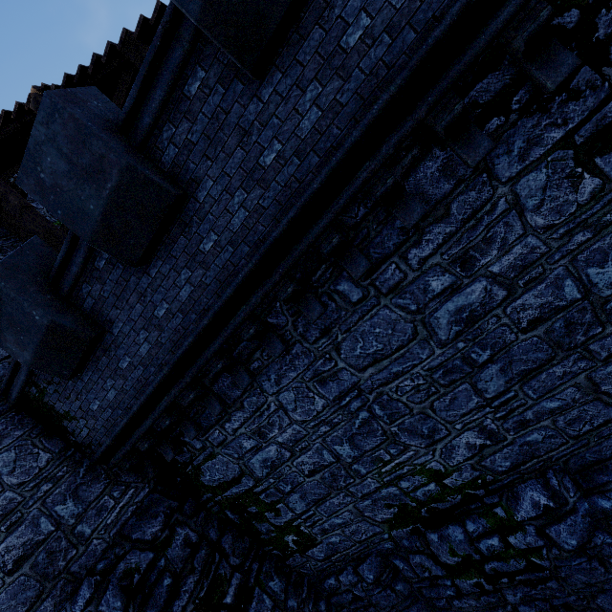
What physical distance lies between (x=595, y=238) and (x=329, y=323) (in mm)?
3706

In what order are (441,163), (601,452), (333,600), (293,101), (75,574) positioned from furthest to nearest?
(333,600) → (75,574) → (601,452) → (441,163) → (293,101)

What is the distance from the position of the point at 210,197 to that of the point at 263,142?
3.35 ft

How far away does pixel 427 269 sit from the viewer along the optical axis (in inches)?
176

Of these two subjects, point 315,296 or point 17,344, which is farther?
point 17,344

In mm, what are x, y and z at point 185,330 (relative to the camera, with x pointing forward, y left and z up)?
(5098, 2015, -406)

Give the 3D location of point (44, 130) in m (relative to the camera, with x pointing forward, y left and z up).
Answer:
(3.72, 3.18, 2.14)

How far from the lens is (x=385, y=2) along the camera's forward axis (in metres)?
3.08

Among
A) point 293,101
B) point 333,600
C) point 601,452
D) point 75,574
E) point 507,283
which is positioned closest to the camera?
point 293,101

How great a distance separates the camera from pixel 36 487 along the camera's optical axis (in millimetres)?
6199

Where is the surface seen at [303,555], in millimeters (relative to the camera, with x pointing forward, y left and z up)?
(7633, 60, -6214)

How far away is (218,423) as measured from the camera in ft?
21.2

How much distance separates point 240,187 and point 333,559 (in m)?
8.63

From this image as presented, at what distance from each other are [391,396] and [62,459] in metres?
7.21

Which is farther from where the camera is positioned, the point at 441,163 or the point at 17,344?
the point at 17,344

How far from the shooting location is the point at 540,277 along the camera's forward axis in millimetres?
4219

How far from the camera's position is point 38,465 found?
21.1 ft

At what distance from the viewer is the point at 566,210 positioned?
3.87m

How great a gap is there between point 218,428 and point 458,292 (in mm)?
5386

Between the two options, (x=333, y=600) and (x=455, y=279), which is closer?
(x=455, y=279)

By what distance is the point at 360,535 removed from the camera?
6.95m

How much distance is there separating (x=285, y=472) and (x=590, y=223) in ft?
22.2

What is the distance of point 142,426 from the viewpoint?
20.9ft
